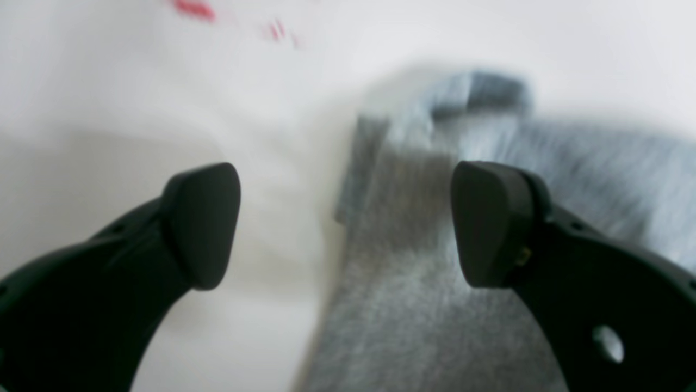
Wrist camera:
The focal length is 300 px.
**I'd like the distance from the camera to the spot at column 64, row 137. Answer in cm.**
14.9

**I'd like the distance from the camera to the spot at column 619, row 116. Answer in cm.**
15.6

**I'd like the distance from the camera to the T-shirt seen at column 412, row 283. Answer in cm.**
13.6

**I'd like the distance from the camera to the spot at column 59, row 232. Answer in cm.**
14.5

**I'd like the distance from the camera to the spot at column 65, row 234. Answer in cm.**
14.5

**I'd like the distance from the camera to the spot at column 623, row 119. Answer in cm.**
15.5

